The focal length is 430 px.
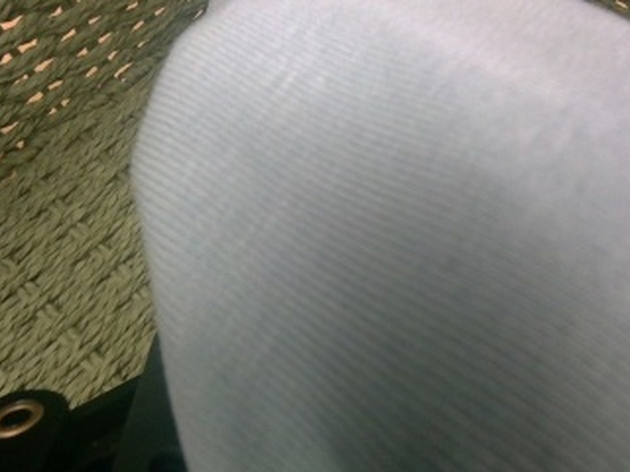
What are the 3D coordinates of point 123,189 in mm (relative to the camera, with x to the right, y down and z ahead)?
(-70, -17, 153)

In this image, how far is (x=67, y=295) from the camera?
141 mm

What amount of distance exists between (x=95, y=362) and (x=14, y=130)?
85mm

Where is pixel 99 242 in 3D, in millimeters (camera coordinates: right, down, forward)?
(-76, 2, 147)

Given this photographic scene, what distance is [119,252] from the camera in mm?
146

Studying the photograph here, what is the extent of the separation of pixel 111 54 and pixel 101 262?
76 millimetres

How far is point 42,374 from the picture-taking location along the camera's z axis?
0.435 feet

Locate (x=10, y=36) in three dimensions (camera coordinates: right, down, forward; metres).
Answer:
(-0.087, -0.057, 0.118)

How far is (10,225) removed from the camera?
14.5 centimetres

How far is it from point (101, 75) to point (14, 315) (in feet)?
0.296

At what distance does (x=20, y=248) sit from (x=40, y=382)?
0.046 metres

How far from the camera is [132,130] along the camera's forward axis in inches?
6.32

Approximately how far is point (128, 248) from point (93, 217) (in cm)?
1.8

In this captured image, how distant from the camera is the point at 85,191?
0.497 ft

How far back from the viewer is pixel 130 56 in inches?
6.31

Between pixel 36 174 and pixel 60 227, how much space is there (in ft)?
0.075

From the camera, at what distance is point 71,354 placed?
0.135m

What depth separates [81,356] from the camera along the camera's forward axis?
5.32 inches
